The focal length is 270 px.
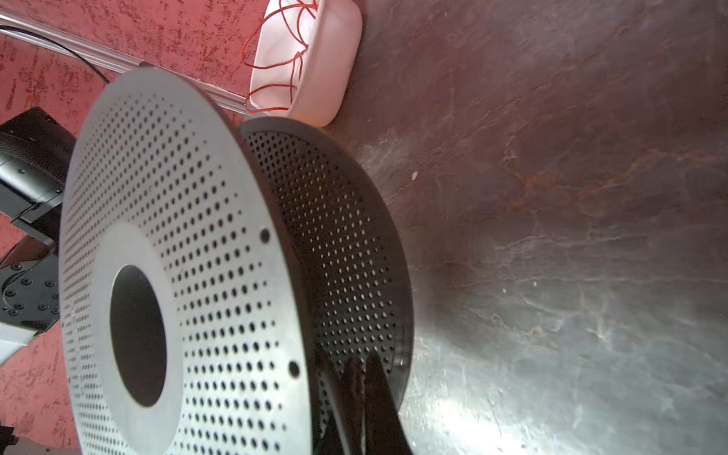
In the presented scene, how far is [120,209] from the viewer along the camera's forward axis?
116 millimetres

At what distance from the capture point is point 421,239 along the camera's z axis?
22.8 cm

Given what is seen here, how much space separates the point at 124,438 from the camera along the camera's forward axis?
127 millimetres

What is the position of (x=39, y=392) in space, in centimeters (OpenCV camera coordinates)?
(-70.3, 33.4, 58.9)

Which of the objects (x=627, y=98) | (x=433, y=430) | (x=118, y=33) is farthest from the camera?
(x=118, y=33)

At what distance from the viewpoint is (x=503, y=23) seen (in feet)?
0.612

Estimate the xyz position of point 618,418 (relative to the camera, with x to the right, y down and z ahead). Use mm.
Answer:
(117, 81, 131)

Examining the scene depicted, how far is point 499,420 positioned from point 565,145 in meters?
0.156

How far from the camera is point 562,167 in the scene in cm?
15.4

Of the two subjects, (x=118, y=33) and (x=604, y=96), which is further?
(x=118, y=33)

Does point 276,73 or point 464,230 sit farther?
point 276,73

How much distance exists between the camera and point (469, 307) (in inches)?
7.53

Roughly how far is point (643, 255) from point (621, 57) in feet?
0.306

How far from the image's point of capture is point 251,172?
0.074 meters

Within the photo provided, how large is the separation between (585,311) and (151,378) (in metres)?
0.210

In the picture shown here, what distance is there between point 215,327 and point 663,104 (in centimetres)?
20.6

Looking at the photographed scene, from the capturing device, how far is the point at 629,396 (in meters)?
0.128

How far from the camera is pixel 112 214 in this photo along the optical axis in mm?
120

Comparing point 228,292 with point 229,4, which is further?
point 229,4

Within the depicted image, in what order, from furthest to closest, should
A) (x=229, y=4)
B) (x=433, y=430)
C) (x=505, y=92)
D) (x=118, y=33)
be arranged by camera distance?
(x=118, y=33) > (x=229, y=4) > (x=433, y=430) > (x=505, y=92)

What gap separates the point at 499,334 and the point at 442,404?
6.9 centimetres

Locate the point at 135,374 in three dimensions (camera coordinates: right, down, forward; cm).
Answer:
(-10.5, 6.3, 12.6)
